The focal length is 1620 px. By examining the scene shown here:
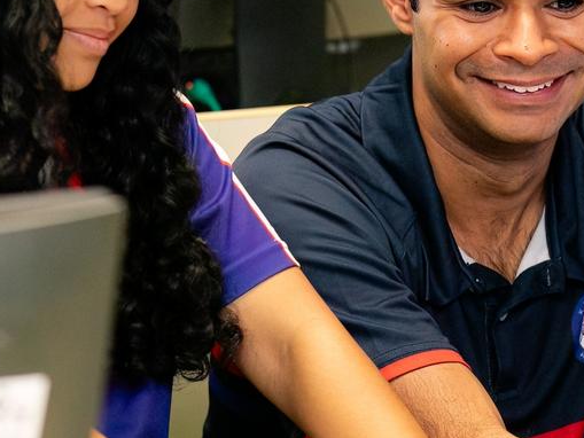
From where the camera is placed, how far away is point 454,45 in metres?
1.65

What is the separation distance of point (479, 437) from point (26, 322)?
765mm

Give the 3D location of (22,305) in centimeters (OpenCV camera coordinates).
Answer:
(-13, 4, 79)

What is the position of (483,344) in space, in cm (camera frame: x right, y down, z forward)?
(19, 13, 163)

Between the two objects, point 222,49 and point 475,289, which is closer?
point 475,289

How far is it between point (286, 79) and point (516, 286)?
3.26ft

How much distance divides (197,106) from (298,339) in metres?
1.14

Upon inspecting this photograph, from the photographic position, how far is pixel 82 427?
832 millimetres

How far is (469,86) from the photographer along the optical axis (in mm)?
1656

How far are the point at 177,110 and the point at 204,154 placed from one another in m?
0.06

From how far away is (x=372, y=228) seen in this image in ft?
5.26

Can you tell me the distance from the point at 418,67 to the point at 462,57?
0.27ft

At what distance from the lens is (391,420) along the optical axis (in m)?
1.43

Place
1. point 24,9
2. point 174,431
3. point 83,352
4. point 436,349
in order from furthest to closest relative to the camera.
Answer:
1. point 174,431
2. point 436,349
3. point 24,9
4. point 83,352

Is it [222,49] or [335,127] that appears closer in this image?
[335,127]

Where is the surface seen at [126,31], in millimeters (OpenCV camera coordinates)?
(-151, -171, 1485)

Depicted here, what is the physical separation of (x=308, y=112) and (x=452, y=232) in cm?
21

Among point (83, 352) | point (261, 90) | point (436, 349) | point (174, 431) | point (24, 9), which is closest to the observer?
point (83, 352)

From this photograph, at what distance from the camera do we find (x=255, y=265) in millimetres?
1524

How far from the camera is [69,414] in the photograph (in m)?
0.82

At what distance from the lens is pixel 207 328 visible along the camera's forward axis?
4.79 ft

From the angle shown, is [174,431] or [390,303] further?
[174,431]

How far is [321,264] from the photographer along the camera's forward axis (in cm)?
158
